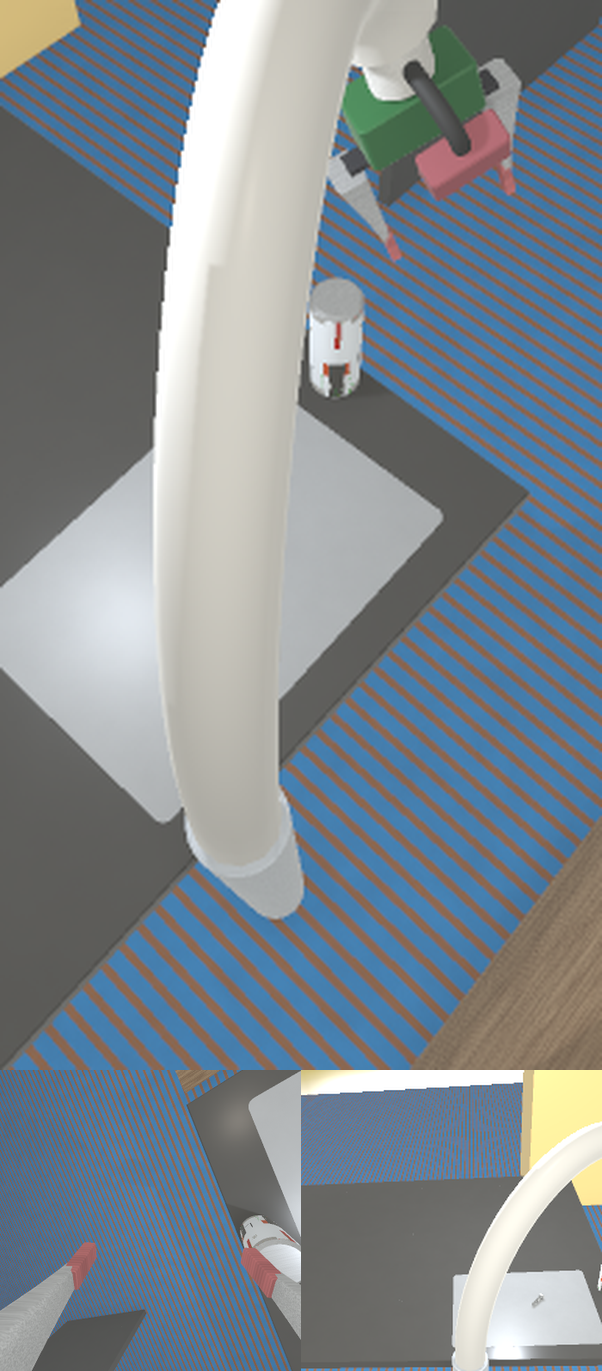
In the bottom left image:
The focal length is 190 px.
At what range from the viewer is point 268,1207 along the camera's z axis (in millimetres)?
297

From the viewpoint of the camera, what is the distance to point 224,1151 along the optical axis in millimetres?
302

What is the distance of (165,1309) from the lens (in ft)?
4.00

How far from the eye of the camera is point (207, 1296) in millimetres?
1097

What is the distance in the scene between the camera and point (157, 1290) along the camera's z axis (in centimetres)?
121.1

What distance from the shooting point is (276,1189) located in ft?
0.94

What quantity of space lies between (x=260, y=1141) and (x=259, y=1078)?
0.284 ft

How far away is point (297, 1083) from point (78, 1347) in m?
1.48

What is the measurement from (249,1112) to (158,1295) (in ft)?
3.77

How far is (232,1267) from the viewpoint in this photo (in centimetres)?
100.7

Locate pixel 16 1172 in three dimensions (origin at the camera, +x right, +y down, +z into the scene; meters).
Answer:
(-1.069, -0.379, 1.457)

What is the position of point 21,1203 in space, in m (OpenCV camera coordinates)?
(-1.063, -0.137, 1.512)

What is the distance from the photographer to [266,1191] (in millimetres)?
293

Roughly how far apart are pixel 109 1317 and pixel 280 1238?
1.44 meters

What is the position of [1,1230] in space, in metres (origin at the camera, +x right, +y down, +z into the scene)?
(-1.363, 0.091, 1.685)

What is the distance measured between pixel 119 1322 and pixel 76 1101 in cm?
144.5

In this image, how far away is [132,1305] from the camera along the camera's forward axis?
1312 millimetres

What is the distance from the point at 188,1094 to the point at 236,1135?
0.78m
